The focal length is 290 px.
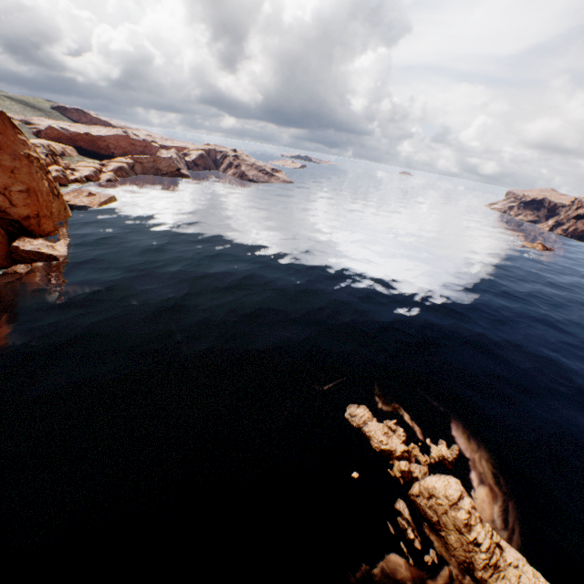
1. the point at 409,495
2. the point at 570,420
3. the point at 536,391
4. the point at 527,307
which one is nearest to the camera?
the point at 409,495

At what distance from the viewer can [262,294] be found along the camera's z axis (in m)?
44.0

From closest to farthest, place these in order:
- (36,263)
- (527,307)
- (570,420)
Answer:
(570,420) → (36,263) → (527,307)

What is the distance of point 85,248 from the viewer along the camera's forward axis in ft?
160

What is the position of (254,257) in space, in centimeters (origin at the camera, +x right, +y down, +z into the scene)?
(-723, -654, 5578)

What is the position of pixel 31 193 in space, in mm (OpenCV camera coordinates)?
(-41961, -15800, 47031)

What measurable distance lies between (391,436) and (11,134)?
67.1 metres

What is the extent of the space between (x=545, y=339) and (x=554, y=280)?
37144mm

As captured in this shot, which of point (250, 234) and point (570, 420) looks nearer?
point (570, 420)

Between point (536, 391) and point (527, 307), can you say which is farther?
point (527, 307)

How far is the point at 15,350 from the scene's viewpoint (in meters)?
27.6

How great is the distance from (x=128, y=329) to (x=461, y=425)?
3568 cm

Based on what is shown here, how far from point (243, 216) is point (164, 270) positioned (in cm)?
3838

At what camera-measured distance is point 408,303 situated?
48.4 m

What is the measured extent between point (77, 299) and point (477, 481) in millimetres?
45366

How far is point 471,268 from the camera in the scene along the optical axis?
69.1 metres

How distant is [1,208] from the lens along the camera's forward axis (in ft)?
144

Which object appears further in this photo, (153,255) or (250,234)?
(250,234)

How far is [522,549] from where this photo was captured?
63.3 feet

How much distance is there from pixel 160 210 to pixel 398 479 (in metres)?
74.7

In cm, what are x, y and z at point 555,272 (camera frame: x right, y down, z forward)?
(6908, -515, 7662)

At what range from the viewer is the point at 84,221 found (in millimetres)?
59562

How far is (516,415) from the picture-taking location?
97.7ft
